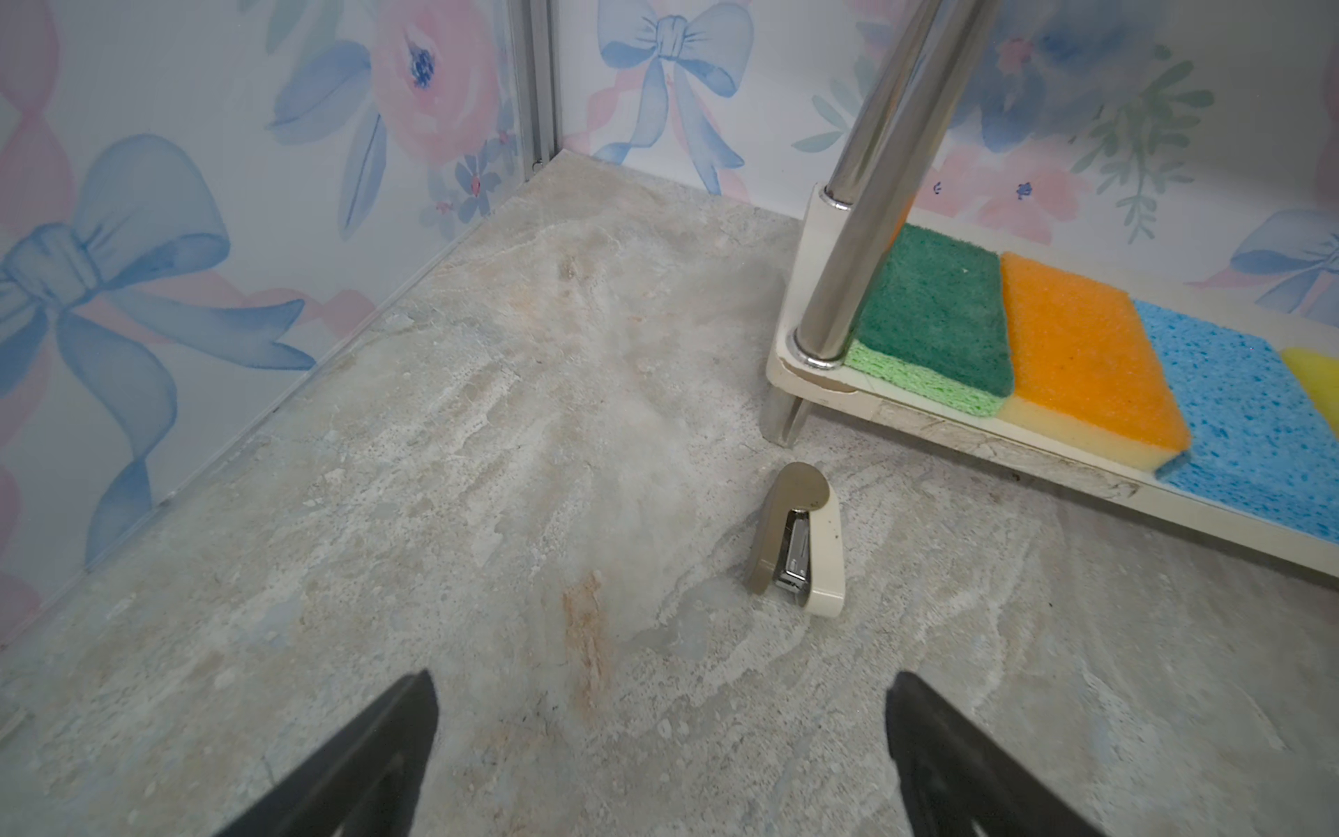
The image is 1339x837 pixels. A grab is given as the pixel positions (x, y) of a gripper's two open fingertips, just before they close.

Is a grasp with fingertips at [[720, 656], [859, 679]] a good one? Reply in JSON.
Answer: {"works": false, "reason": "misses"}

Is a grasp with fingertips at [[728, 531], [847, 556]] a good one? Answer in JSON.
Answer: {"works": true}

